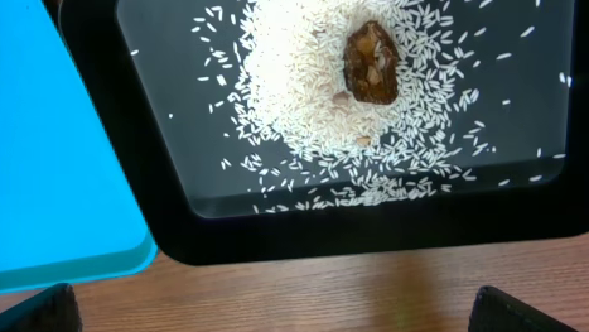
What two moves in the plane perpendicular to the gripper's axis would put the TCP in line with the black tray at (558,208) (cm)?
16.8 cm to the right, 5.7 cm down
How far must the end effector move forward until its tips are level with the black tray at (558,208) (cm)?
approximately 13.6 cm
